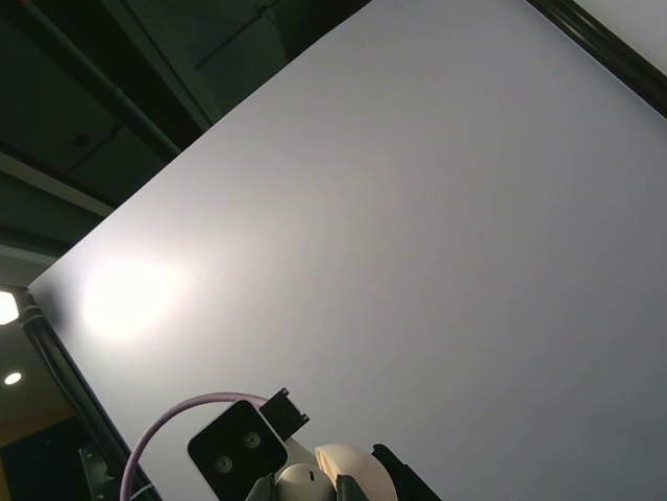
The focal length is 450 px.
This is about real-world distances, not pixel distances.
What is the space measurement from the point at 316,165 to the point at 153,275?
343mm

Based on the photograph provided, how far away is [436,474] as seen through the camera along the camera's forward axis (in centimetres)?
66.8

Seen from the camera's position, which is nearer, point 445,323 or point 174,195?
point 445,323

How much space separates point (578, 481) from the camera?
65.0cm

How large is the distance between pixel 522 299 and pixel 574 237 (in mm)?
126

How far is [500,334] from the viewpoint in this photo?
702 mm

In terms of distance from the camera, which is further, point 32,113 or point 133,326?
point 32,113

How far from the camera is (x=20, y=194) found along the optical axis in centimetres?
276.1

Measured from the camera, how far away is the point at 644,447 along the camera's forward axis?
0.653m

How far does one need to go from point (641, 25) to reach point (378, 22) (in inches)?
15.81

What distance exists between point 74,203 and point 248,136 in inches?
110.81

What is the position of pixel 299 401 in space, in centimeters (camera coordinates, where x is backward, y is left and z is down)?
(-70.6, 5.4, 23.7)

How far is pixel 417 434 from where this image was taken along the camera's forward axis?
2.236 feet

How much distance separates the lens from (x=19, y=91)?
2.594 m

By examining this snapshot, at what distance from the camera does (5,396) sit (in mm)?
3260

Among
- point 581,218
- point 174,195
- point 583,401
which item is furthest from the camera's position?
point 174,195

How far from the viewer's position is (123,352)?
2.448 feet

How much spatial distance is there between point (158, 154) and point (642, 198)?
3534mm

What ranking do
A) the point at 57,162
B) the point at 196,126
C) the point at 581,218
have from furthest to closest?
the point at 196,126 > the point at 57,162 > the point at 581,218

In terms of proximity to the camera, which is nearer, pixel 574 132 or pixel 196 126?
pixel 574 132

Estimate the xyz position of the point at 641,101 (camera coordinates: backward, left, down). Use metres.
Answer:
(-0.757, -0.489, -0.237)

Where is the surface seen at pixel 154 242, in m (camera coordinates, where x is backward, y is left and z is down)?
(-0.780, 0.319, -0.014)

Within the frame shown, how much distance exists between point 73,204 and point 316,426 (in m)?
3.164
